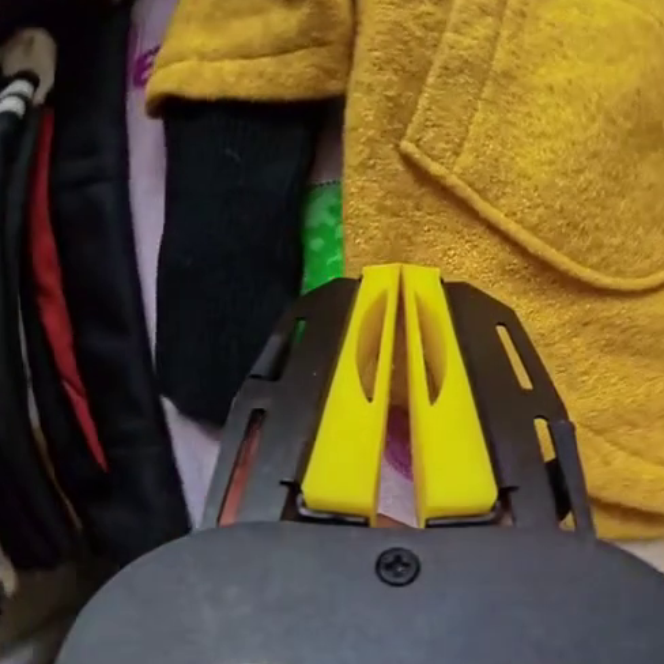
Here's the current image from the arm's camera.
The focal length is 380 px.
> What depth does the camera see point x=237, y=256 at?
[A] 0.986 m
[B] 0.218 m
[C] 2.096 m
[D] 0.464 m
[B] 0.218 m
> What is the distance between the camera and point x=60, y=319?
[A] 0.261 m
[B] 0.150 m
[A] 0.261 m
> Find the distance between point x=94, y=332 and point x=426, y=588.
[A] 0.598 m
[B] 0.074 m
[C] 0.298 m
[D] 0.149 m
[C] 0.298 m
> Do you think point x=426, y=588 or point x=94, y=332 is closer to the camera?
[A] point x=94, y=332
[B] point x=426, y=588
[B] point x=426, y=588
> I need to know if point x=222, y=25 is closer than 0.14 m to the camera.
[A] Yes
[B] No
[B] No
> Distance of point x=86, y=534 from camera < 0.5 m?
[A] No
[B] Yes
[B] Yes
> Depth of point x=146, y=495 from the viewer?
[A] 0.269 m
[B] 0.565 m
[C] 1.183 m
[A] 0.269 m
